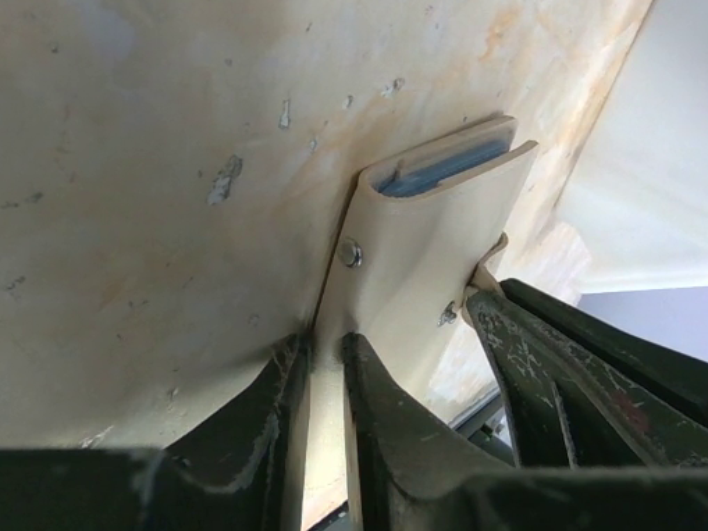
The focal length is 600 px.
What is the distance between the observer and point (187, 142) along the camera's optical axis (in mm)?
85

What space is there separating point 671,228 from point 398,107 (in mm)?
183

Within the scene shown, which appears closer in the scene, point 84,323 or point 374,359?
point 84,323

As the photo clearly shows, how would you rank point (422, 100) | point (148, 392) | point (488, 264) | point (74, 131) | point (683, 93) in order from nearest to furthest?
point (74, 131), point (148, 392), point (422, 100), point (488, 264), point (683, 93)

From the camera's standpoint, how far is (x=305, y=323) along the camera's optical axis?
0.148 meters

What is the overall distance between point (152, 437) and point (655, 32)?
0.780ft

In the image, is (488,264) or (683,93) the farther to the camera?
(683,93)

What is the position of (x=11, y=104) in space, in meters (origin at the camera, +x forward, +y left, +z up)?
(0.062, 0.037, 0.017)

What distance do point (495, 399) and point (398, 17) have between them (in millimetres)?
430

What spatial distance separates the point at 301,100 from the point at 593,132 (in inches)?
8.28

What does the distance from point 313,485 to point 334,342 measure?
98mm

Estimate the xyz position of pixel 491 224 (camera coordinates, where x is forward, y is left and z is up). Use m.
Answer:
(0.177, -0.040, 0.012)

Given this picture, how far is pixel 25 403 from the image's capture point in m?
0.087

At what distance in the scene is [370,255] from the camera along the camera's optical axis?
13.2 cm

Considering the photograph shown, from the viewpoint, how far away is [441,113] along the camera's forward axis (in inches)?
5.71

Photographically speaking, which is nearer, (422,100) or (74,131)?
(74,131)

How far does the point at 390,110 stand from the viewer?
125 millimetres

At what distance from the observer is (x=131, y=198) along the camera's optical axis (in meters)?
0.082

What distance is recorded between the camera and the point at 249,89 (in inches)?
3.52

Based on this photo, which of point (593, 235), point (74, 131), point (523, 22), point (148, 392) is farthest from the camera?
point (593, 235)

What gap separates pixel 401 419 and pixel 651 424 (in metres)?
0.071

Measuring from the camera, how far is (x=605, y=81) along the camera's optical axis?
0.249 metres

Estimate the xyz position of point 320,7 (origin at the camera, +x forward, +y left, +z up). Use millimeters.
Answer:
(92, 5, 40)
